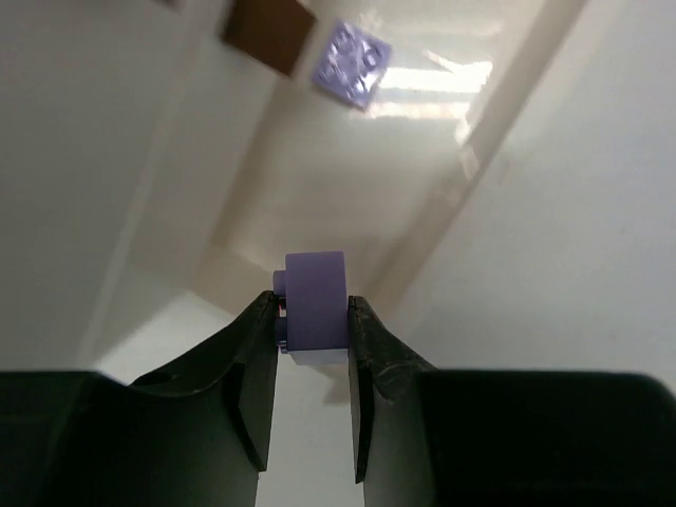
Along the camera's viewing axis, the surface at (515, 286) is 10.0in out.
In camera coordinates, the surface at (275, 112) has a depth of 9.4in.
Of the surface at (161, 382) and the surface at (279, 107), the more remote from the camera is the surface at (279, 107).
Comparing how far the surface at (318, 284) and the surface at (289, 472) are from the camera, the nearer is the surface at (318, 284).
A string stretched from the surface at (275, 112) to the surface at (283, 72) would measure 4.3in.
